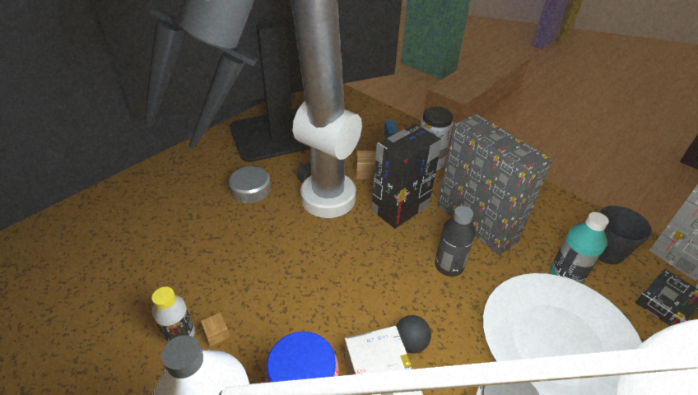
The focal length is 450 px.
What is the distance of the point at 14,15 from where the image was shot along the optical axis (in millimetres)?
726

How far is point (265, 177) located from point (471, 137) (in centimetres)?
42.4

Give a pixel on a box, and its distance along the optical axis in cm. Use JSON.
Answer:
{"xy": [670, 299], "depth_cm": 75.8}

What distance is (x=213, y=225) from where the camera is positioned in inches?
35.18

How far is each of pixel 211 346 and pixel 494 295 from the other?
466 millimetres

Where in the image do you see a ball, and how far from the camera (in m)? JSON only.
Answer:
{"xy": [414, 333], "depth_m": 0.673}

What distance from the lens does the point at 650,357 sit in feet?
0.772

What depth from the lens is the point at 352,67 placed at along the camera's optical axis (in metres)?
1.073

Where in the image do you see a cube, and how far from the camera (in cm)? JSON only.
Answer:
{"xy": [365, 164], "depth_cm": 97.7}

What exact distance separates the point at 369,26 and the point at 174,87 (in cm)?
44.5

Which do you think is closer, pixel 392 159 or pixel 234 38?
pixel 234 38

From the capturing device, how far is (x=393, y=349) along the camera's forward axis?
2.115 ft

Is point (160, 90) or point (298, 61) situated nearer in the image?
point (160, 90)

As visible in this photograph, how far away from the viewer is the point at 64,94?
2.756 ft

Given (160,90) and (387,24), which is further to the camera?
(387,24)

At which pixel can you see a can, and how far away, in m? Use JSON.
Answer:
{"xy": [249, 184], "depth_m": 0.932}

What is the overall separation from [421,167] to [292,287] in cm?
31.8

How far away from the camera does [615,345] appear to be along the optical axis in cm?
71.5

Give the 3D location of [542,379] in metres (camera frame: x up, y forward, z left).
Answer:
(-0.100, 0.248, -0.106)

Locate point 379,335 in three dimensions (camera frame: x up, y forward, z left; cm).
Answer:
(-20.0, 66.0, -4.5)

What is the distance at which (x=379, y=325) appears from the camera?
2.432 ft
